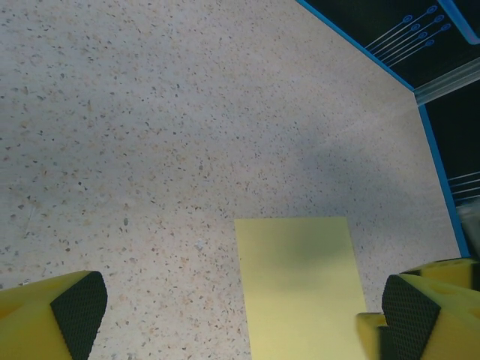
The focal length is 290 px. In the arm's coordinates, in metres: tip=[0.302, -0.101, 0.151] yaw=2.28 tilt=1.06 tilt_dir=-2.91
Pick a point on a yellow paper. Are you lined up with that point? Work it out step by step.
Yellow paper: at (304, 294)
Where the gripper would land if it went straight down: (112, 296)
Gap right in the picture ≈ 0.193 m
Gap up in the picture ≈ 0.007 m
Picture right, in the arm's axes = (cos(yaw), sin(yaw)) = (cos(2.28), sin(2.28)) = (-0.651, 0.759)
Picture up, in the arm's axes = (-sin(yaw), cos(yaw)) = (-0.759, -0.651)
Move = gap right × picture right + gap up × picture up = 0.193 × (-0.651, 0.759) + 0.007 × (-0.759, -0.651) = (-0.131, 0.142) m
New position = tip + move = (0.302, -0.101) + (-0.131, 0.142) = (0.171, 0.041) m
Length of the move = √((-0.131)² + 0.142²) = 0.193 m
Lined up (within 0.02 m)? 0.193 ≥ 0.02, so no
